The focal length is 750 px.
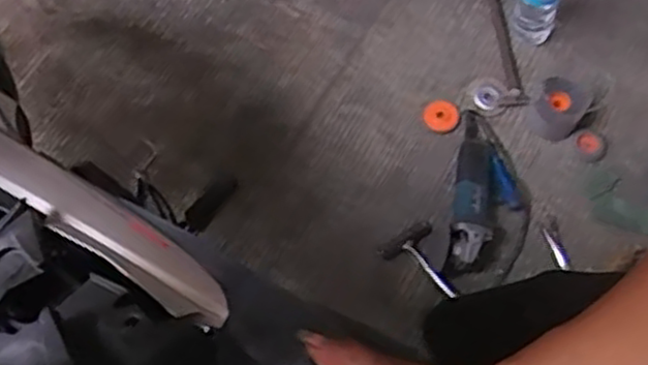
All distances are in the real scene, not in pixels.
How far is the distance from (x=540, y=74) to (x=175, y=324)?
1.088m

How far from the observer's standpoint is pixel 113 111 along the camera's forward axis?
152.4 centimetres

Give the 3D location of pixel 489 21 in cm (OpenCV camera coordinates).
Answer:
(33.9, -33.1, 152.2)

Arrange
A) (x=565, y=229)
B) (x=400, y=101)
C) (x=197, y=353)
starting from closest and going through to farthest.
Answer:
(x=197, y=353) → (x=565, y=229) → (x=400, y=101)

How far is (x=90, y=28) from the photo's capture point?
160.1cm

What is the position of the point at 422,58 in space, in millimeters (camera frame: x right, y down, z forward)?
(199, -252, 1518)

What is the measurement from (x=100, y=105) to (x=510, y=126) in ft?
2.662

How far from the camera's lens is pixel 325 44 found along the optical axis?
154.4 cm

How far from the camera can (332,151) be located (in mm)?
1453

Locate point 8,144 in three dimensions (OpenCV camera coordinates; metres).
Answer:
(-0.317, -0.039, 0.779)

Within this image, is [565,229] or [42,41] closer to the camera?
[565,229]

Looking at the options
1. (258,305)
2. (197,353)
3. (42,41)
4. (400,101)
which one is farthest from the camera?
(42,41)

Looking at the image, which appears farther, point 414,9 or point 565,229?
point 414,9

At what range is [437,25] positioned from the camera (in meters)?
1.548

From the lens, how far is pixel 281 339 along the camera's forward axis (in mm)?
581

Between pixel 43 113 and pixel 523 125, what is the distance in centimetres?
95.2

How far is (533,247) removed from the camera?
1336 mm

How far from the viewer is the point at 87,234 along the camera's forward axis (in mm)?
635

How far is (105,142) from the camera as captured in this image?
4.869 feet

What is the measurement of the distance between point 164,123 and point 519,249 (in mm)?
716

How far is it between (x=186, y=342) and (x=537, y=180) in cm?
100.2

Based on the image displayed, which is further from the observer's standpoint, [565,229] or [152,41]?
[152,41]

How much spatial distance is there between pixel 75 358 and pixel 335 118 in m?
0.992
